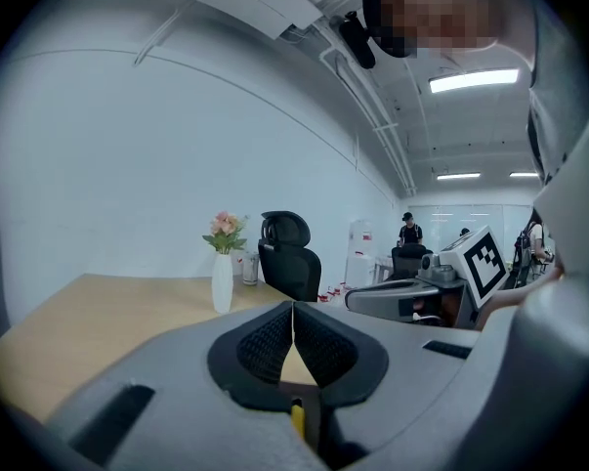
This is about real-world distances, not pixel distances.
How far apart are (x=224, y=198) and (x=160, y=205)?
363 millimetres

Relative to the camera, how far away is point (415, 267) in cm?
144.4

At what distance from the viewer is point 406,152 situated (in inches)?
114.99

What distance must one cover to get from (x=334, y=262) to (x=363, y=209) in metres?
1.097

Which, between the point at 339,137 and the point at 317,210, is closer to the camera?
the point at 317,210

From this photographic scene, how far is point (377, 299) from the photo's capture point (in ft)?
0.467

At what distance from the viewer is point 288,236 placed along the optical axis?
0.693m

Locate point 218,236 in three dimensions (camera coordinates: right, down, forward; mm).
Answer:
(-249, 6, 448)

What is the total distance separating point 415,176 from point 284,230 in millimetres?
5090

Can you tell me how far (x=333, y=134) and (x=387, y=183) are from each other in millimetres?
2442

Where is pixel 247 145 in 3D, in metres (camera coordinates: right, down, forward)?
(-0.326, -0.631, 0.896)

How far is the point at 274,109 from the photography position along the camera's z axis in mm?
1016

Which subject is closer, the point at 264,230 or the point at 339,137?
the point at 264,230

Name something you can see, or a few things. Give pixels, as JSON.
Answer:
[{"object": "yellow knife", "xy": [296, 417]}]

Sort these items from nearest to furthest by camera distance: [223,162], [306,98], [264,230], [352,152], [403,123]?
[264,230] < [223,162] < [306,98] < [352,152] < [403,123]

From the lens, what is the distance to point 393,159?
7.989 ft

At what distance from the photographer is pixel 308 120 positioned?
129.5 cm

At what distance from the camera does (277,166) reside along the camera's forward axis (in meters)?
1.084
